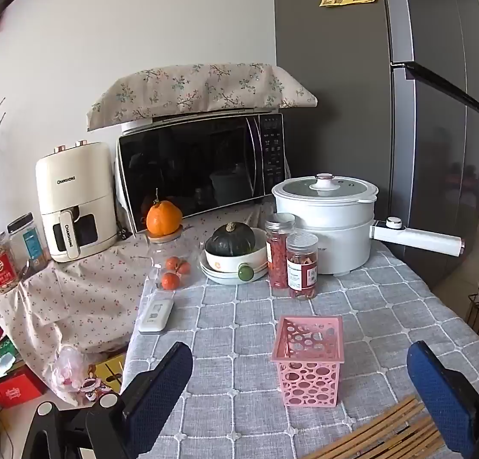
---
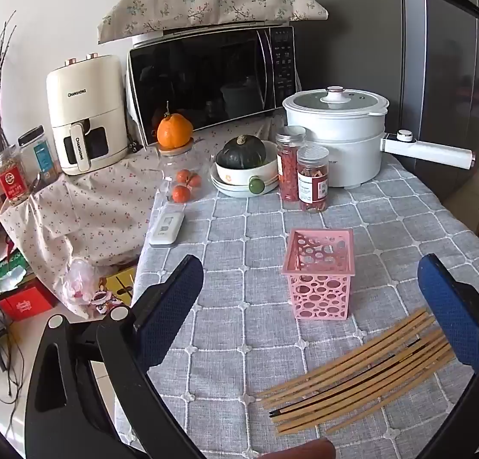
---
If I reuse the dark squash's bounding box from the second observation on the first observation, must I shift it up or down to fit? down
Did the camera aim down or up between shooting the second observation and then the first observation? up
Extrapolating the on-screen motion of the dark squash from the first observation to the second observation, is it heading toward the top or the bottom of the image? the top
